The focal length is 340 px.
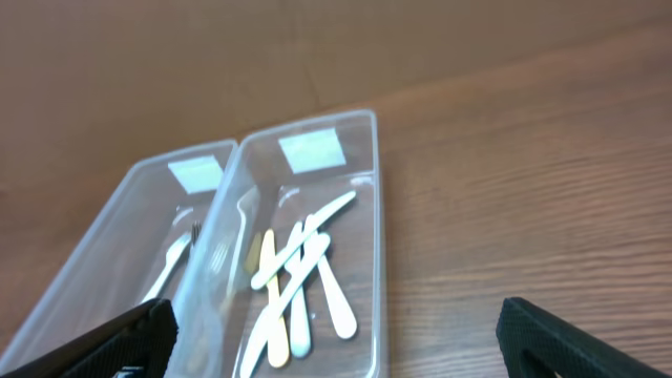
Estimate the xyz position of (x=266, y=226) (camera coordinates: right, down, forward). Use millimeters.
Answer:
(-94, 55, 481)

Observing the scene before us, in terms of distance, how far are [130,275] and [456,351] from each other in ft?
1.465

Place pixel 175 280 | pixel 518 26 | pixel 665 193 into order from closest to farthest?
pixel 665 193 → pixel 175 280 → pixel 518 26

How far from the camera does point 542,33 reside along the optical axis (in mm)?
543

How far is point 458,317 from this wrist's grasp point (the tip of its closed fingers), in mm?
268

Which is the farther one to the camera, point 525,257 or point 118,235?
point 118,235

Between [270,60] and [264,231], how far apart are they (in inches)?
11.71

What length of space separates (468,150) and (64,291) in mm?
524

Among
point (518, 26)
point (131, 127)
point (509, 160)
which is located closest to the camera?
point (509, 160)

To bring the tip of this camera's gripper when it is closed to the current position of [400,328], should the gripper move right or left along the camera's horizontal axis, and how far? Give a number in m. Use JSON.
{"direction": "right", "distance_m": 0.066}

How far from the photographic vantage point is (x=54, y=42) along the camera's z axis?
1.832ft

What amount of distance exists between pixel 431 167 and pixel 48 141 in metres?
0.781

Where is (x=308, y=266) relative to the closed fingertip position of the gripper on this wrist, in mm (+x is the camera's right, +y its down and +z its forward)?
(-28, 55, 297)

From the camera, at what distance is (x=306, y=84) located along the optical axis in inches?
24.18

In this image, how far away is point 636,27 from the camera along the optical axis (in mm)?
525

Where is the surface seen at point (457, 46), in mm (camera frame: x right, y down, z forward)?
(206, -233, 560)

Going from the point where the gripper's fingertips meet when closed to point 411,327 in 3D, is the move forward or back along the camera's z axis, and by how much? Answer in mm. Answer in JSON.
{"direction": "forward", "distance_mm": 233}

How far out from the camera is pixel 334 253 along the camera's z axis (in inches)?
16.25

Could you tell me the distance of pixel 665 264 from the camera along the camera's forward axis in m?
0.295

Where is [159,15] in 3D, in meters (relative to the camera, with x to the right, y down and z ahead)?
(-0.270, -0.268, 0.524)

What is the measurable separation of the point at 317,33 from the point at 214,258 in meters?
0.383

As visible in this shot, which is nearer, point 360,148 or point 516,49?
point 360,148

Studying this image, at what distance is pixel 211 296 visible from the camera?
381mm

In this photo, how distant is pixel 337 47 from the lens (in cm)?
56.4

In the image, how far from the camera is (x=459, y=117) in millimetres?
513

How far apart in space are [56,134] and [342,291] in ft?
2.327

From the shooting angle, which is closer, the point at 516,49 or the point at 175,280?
the point at 175,280
